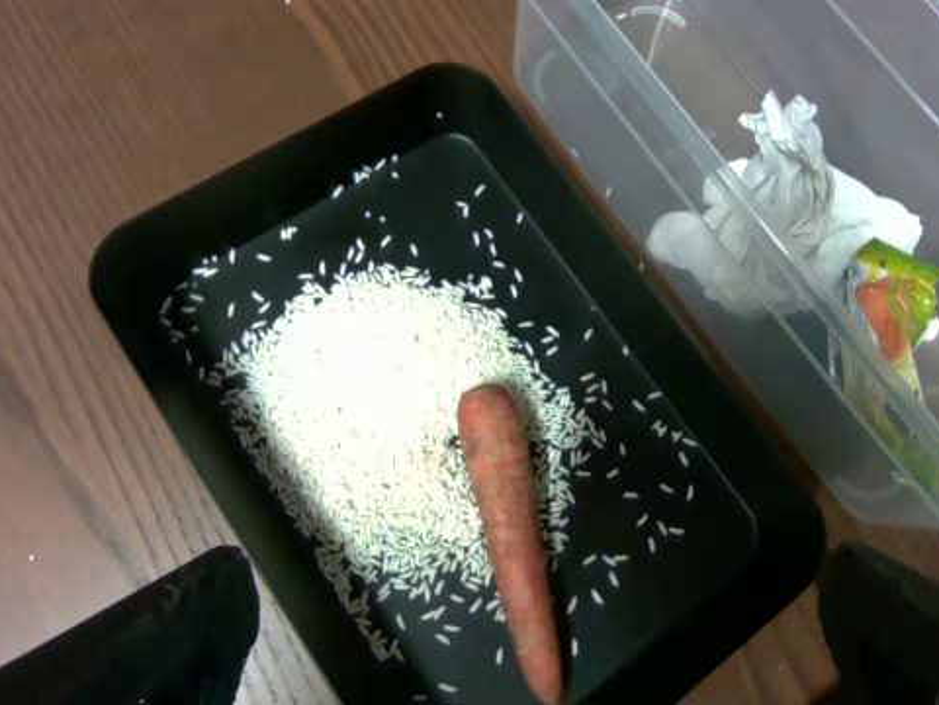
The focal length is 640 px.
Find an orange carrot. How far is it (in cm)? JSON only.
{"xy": [503, 519], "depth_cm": 25.2}
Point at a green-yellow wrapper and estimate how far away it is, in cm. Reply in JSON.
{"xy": [891, 312], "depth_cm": 30.1}
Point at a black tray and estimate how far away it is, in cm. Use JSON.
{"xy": [135, 255], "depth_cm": 26.0}
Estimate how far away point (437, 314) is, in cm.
29.4
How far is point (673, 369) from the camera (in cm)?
28.3
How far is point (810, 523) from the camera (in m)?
0.256
